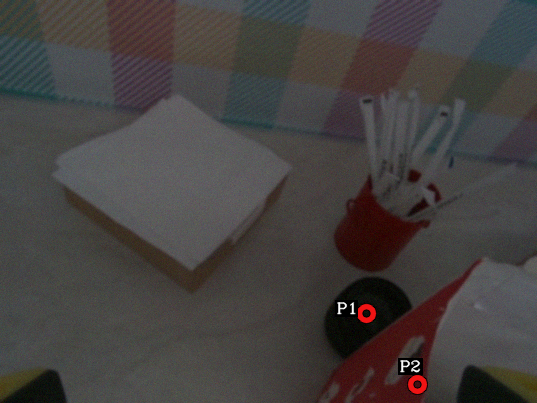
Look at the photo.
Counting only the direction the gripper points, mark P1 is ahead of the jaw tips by 12.0 inches.
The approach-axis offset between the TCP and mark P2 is 3.3 inches.
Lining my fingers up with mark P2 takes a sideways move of 3.2 inches to the right.
